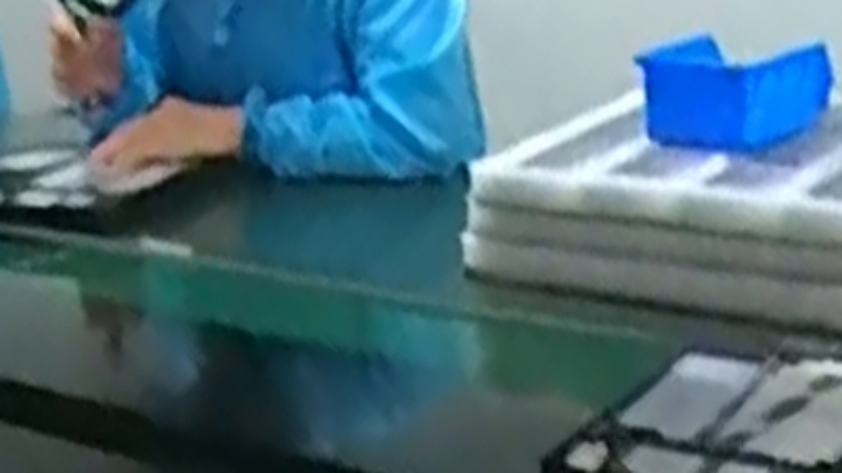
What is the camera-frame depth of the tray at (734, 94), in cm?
122.3
